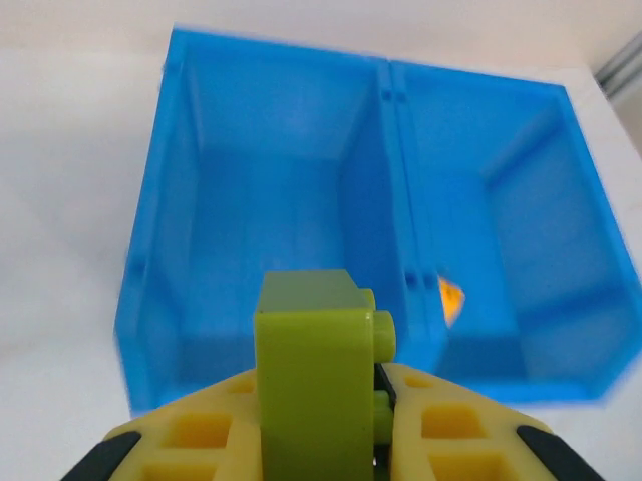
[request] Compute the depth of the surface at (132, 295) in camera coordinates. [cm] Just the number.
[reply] 18.5
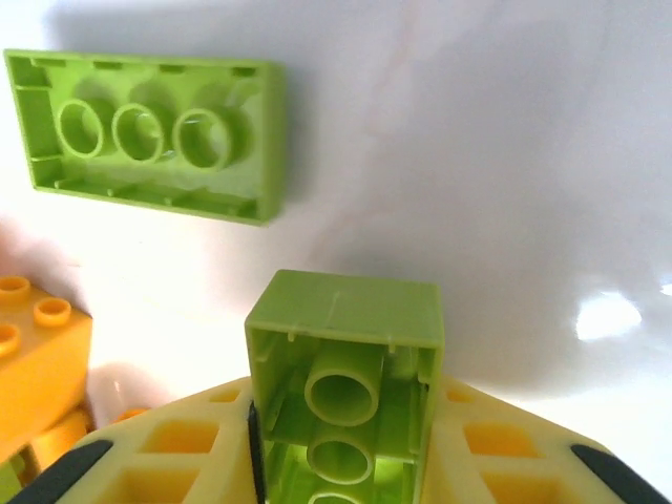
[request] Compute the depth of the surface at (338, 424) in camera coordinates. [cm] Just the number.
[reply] 7.6
